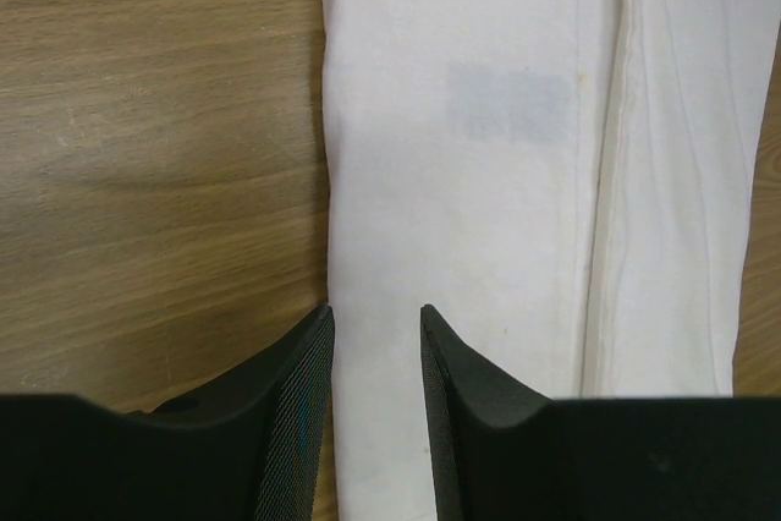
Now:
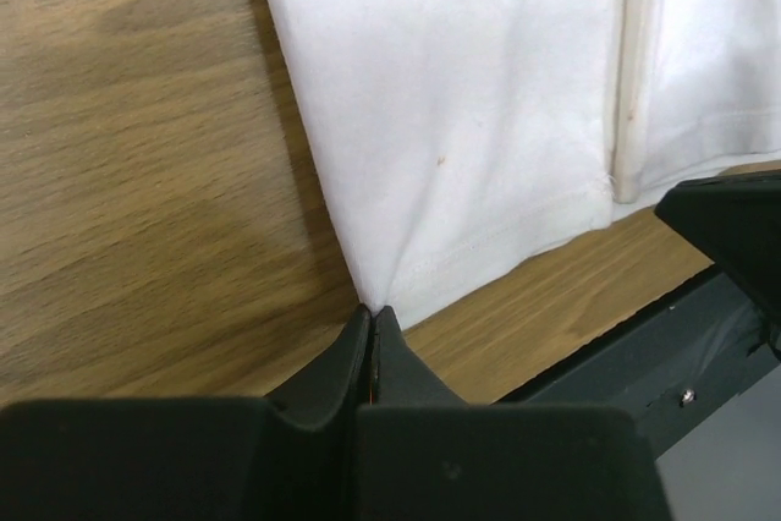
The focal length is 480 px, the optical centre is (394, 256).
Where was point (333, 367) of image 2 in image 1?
on the gripper
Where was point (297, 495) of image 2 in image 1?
on the gripper
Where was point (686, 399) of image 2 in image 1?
out of view
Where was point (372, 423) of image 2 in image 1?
on the gripper
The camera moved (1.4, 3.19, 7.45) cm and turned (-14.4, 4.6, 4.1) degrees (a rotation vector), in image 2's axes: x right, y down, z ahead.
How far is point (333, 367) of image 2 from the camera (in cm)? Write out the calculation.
Match in image 1: it moves with the camera, so can't triangulate
Depth ~ 9.4 cm
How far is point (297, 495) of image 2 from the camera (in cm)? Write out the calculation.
Match in image 1: it moves with the camera, so can't triangulate
Depth ~ 4.9 cm
